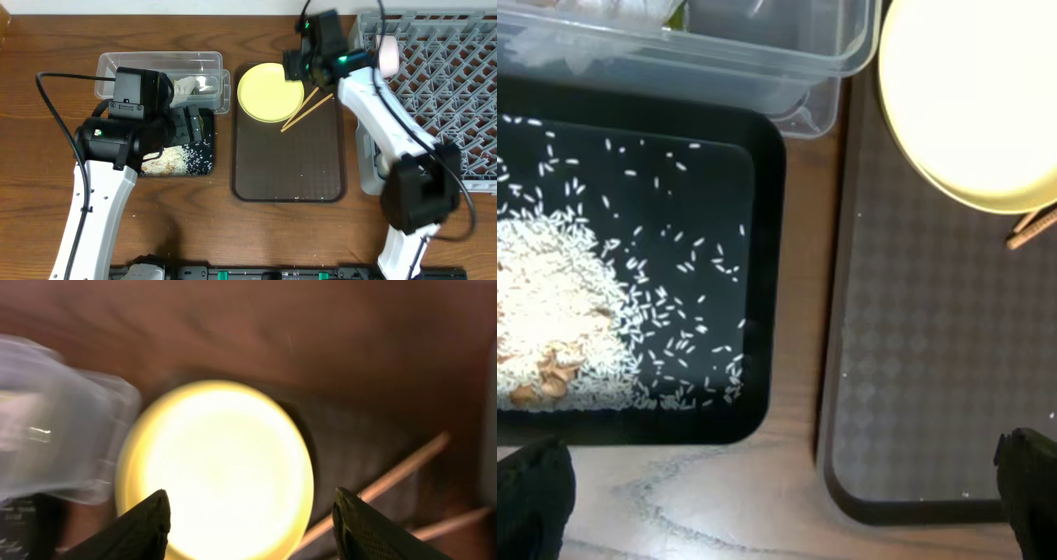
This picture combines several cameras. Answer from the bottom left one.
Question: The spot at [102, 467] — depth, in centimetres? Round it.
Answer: 27 centimetres

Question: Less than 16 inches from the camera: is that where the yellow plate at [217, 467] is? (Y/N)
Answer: Y

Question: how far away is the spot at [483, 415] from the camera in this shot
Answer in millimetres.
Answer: 221 millimetres

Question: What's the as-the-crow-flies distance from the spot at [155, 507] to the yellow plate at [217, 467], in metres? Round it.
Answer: 0.17 metres

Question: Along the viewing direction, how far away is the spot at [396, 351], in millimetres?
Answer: 244 millimetres

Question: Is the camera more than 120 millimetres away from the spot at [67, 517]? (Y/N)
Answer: Y

